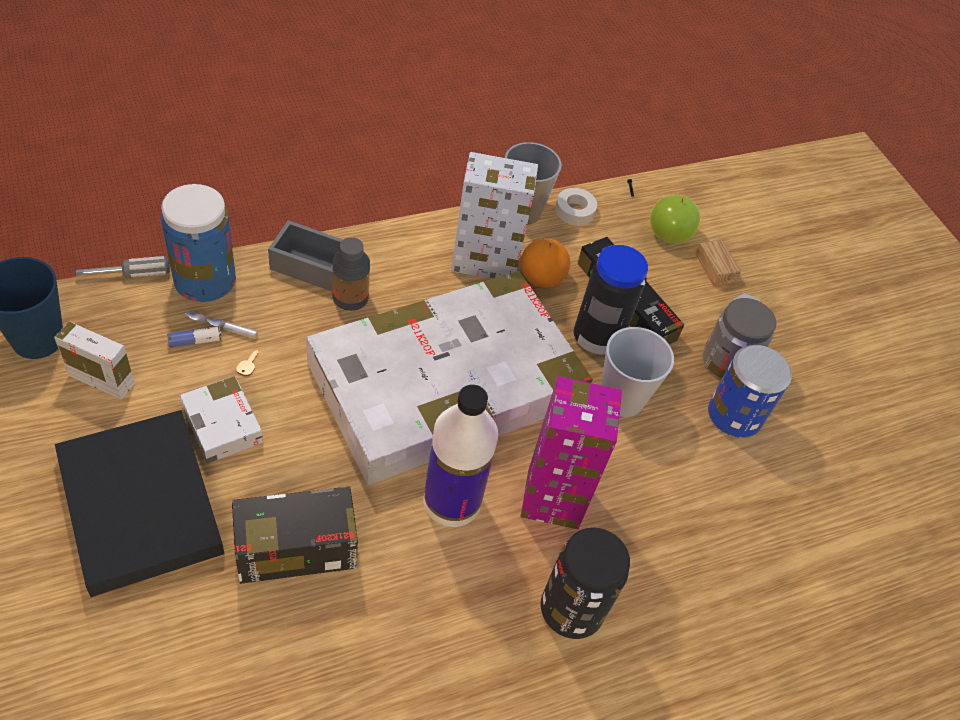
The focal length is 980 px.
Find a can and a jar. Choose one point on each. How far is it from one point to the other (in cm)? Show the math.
Can: pixel (749, 391), depth ≈ 118.8 cm
Jar: pixel (610, 296), depth ≈ 122.3 cm
Offset in the image plane ≈ 20.2 cm
Depth offset = 122.3 - 118.8 = 3.5 cm
Distance = √(offset in the image plane² + depth offset²) = √(20.2² + 3.5²) = 20.5 cm
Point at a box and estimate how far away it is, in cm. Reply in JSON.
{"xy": [95, 360], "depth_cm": 114.1}
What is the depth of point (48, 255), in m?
2.23
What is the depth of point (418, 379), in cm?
119.3
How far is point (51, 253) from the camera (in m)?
2.23
